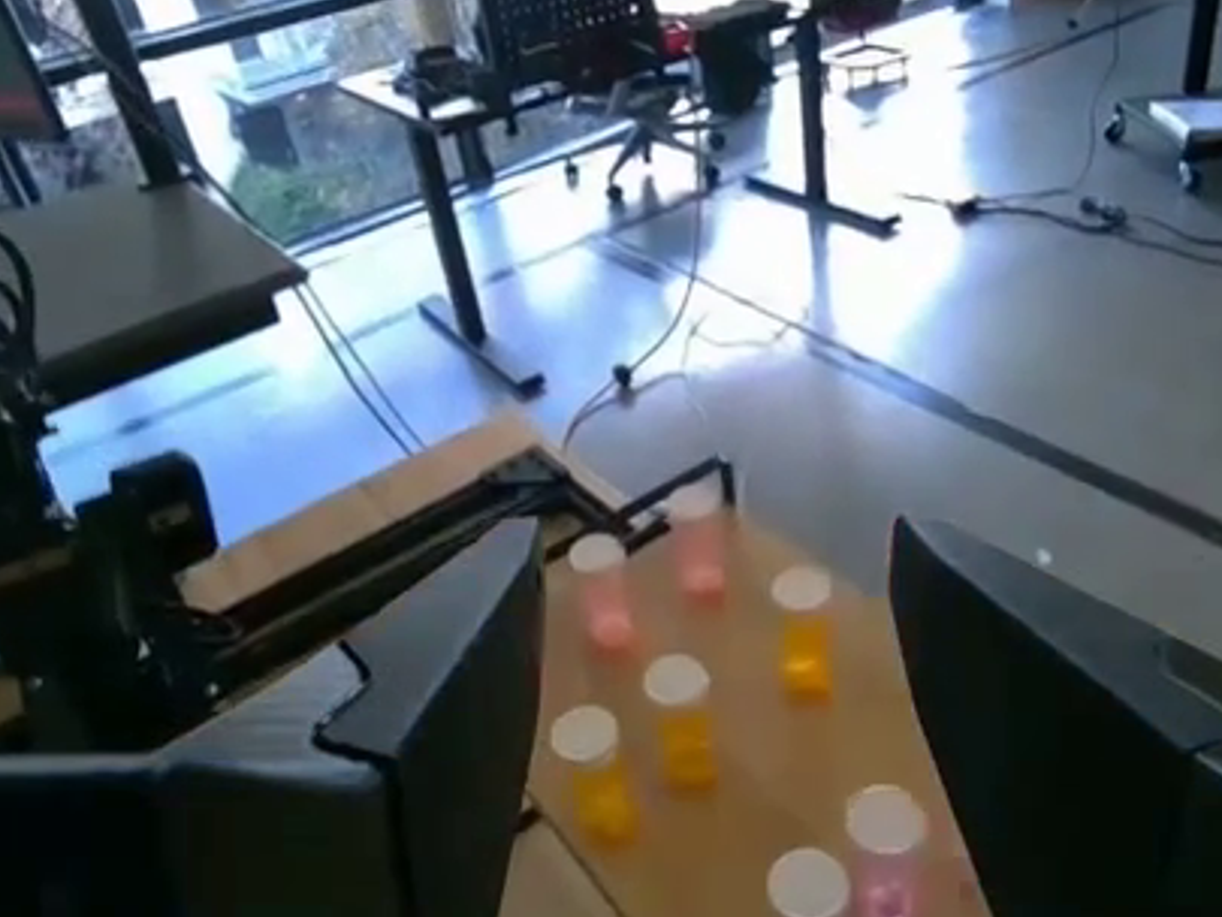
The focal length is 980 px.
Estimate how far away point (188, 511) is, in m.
0.504
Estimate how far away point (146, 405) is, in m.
2.922
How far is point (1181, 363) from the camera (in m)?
2.312
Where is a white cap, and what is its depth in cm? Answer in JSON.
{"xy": [807, 873], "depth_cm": 32.3}
